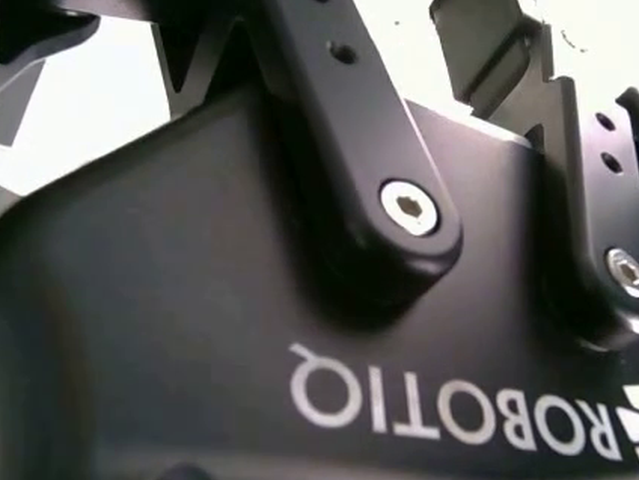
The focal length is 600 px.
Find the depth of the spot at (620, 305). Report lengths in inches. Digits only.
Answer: 3.1
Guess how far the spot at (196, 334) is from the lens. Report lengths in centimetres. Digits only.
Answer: 6.3
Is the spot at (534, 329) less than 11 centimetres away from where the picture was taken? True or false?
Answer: True
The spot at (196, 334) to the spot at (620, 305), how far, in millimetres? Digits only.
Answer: 56
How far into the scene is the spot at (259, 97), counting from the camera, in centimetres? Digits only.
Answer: 8.6
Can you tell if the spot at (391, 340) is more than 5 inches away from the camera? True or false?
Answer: False
